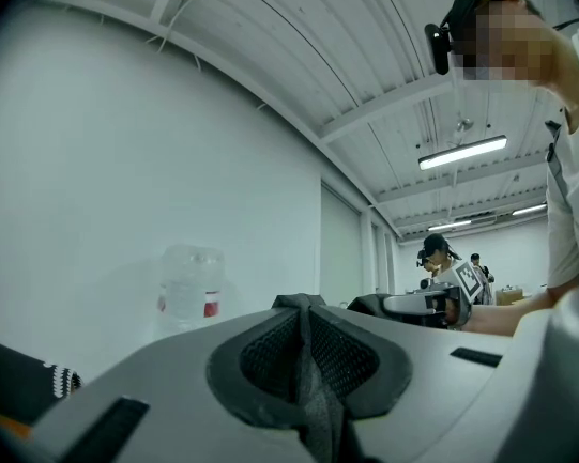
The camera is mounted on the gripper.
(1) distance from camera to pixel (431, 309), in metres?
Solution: Roughly 0.160m from the viewpoint.
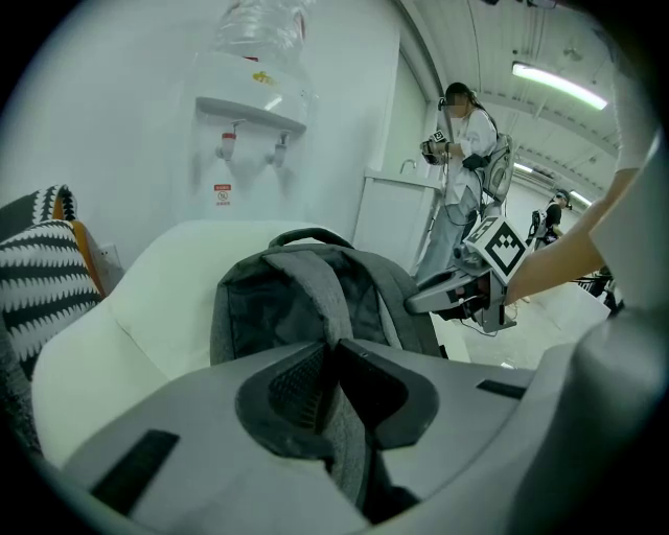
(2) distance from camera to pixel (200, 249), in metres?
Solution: Roughly 0.169m from the viewpoint.
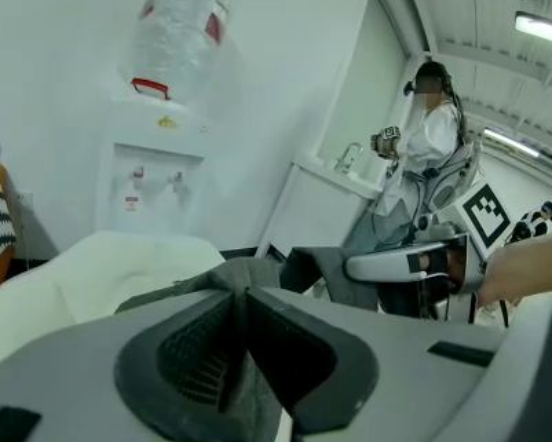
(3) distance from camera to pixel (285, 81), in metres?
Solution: Roughly 0.950m from the viewpoint.
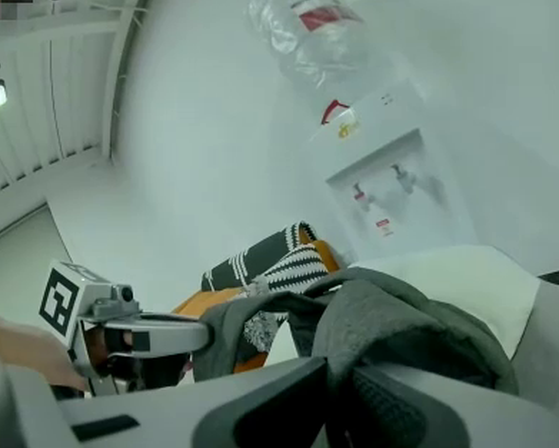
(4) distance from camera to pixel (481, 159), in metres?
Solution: Roughly 0.467m from the viewpoint.
